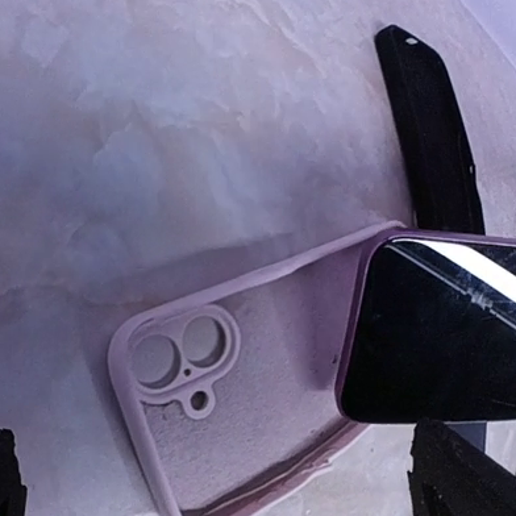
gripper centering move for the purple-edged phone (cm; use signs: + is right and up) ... [7.8, 0.3]
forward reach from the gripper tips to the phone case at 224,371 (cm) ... 4.9
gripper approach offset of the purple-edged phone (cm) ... 4.7
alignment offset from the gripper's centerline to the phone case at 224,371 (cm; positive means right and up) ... [0.4, -2.0]
